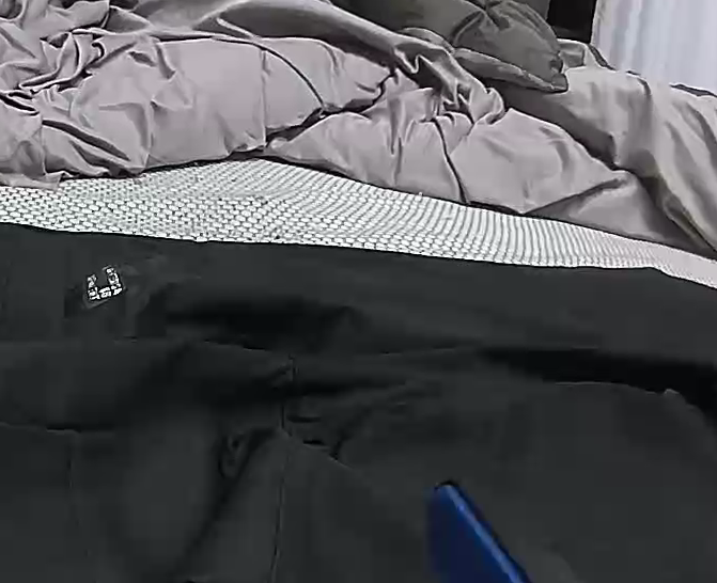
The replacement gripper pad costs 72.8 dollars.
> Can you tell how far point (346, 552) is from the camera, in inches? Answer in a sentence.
Point (346, 552) is at a depth of 8.0 in.
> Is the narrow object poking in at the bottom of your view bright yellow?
No, it's blue.
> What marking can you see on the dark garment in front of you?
A small whitish logo or label
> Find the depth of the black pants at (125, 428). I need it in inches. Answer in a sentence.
The black pants at (125, 428) appear at a camera distance of 9.8 in.
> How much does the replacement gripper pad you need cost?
The replacement gripper pad costs 72.8 dollars.
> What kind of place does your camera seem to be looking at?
It looks like a bed with rumpled bedding and clothing laid out on it.
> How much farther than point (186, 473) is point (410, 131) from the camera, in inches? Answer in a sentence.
The distance from the camera to point (410, 131) minus the distance to point (186, 473) comes out to 24.9 in.
